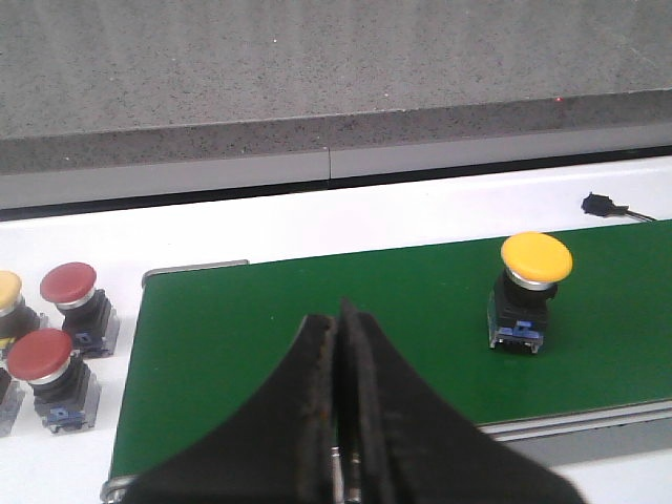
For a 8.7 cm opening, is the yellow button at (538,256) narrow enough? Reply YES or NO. YES
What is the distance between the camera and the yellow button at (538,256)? 31.3 cm
